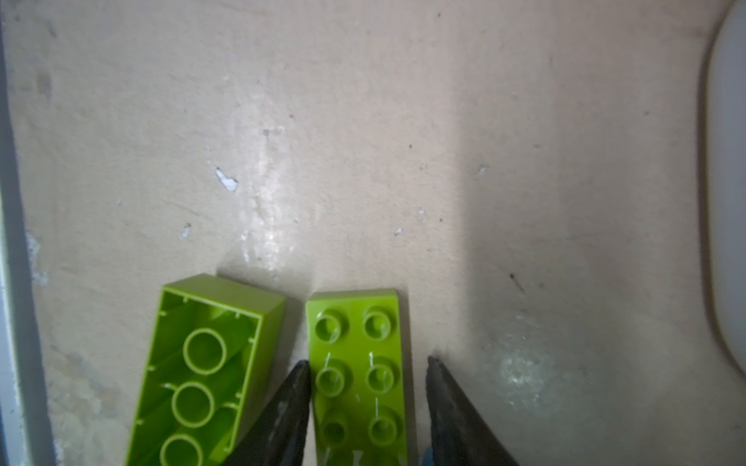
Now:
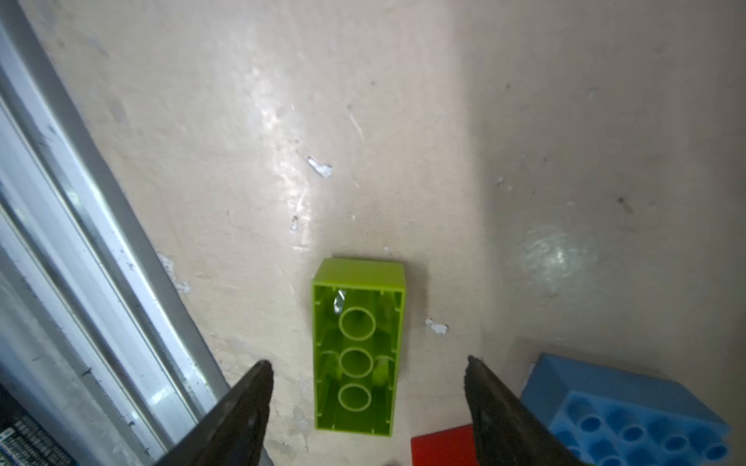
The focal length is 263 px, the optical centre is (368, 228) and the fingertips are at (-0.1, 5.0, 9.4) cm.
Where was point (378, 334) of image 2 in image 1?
[231, 373]
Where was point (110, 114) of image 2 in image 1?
[35, 84]
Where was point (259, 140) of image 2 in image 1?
[173, 141]
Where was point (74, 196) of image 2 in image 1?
out of view
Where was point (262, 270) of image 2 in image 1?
[136, 275]
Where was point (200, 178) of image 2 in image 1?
[103, 164]
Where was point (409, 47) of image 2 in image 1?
[328, 94]
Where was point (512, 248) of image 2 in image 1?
[405, 305]
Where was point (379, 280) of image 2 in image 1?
[237, 300]
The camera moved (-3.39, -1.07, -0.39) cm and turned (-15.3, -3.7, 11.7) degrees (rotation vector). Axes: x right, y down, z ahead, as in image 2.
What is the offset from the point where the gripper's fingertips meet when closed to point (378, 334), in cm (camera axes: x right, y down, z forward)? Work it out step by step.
In image 1: (231, 373)
Lens distortion: small
Without the rotation = (231, 373) rotated by (15.3, 3.7, -11.7) degrees = (286, 308)
Parallax in x = 286 - 378 = -92 px
Pixels from centre = 286 - 368 = -82 px
Depth = (focal length * move right - pixels from centre * move ahead) / parallax = (263 * (-3.39) - (-82) * (-0.39)) / (-92) = (-891.57 - 31.98) / (-92) = -923.55 / (-92) = 10.0 cm
Right of the camera ≈ 0.4 cm
Down from the camera ≈ 3.8 cm
Offset = (right, down, depth) - fingertips = (0.4, 3.8, 10.0) - (-0.1, 5.0, 9.4) = (0.5, -1.2, 0.6) cm
Between the fingers? maybe
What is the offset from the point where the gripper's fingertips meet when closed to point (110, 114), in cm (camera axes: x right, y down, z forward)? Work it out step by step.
In image 1: (35, 84)
Lens distortion: small
Without the rotation = (35, 84) rotated by (15.3, 3.7, -11.7) degrees = (-1, 76)
Parallax in x = -1 - 110 = -111 px
Pixels from centre = -1 - 368 = -369 px
Depth = (focal length * move right - pixels from centre * move ahead) / parallax = (263 * (-3.39) - (-369) * (-0.39)) / (-111) = (-891.57 - 143.91) / (-111) = -1035.48 / (-111) = 9.3 cm
Right of the camera ≈ -9.2 cm
Down from the camera ≈ -3.8 cm
Offset = (right, down, depth) - fingertips = (-9.2, -3.8, 9.3) - (-0.1, 5.0, 9.4) = (-9.1, -8.8, -0.1) cm
Between the fingers? no
